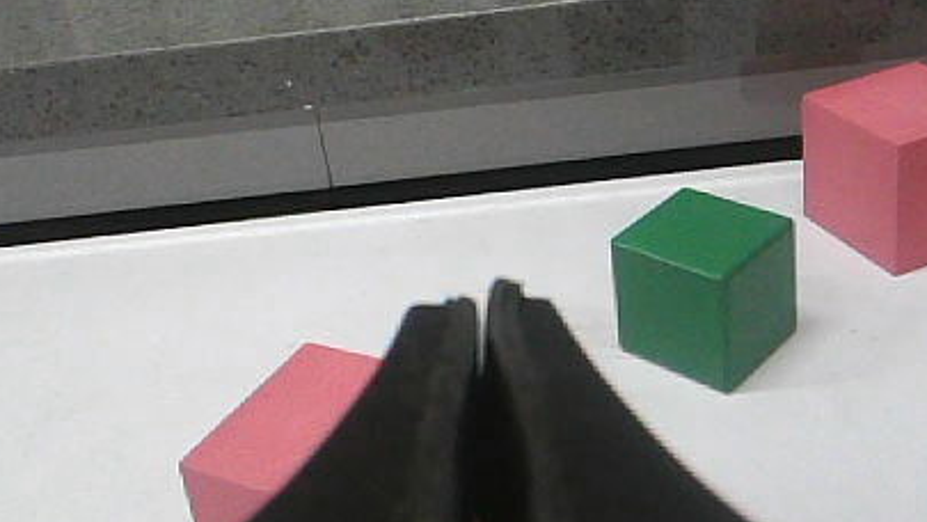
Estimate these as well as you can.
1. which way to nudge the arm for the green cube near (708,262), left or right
Right
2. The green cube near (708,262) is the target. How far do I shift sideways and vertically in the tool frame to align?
Right by 3.3 inches, down by 4.4 inches
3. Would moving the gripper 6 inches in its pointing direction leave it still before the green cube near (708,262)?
Yep
